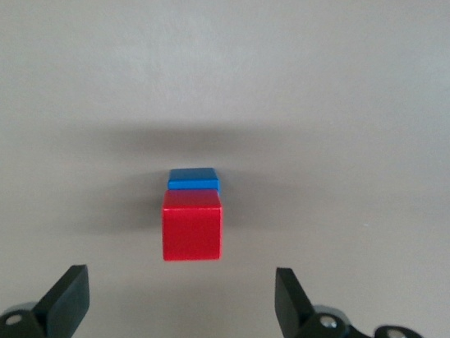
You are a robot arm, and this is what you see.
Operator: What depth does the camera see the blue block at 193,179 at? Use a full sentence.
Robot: From the lens, the blue block at 193,179 is about 30.6 centimeters away.
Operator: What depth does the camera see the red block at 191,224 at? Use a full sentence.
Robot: From the lens, the red block at 191,224 is about 25.9 centimeters away.
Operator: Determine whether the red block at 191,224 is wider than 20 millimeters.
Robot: yes
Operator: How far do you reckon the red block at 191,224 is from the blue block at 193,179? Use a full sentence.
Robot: In the real scene, the red block at 191,224 and the blue block at 193,179 are separated by 5.8 centimeters, point to point.
